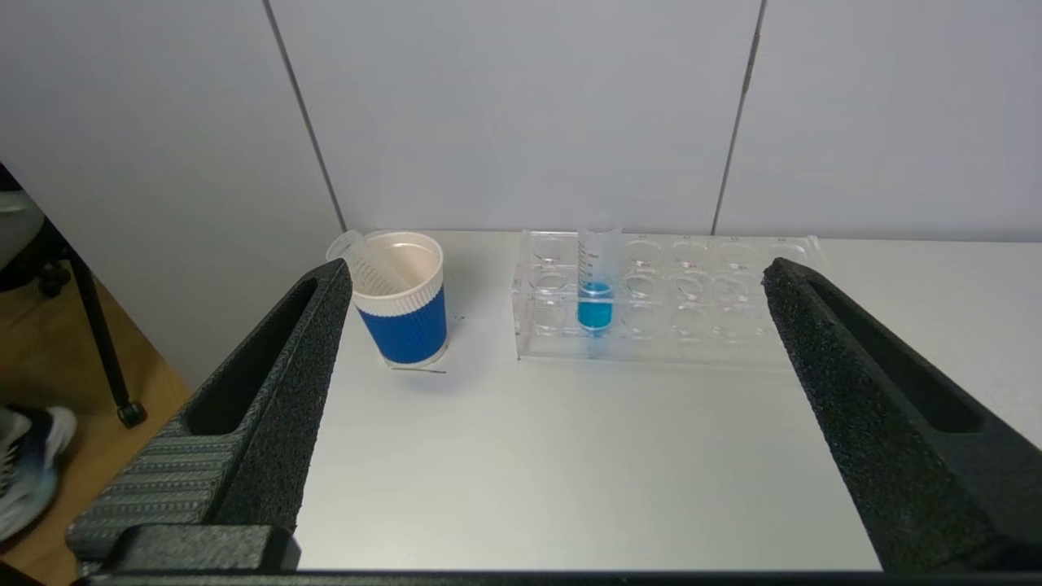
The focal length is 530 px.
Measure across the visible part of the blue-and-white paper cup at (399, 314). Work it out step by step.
Physical size ≈ 11.6 cm
Edges: (395, 232), (402, 366)
Size in pixels = √((402 - 395)² + (366 - 232)²) = 134 px
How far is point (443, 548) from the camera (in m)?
0.341
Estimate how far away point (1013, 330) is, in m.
0.448
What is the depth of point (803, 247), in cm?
53.7
